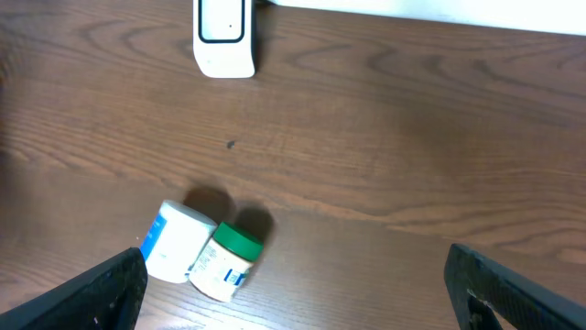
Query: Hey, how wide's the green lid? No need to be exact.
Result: 3 centimetres.
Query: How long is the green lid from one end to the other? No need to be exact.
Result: 6 centimetres.
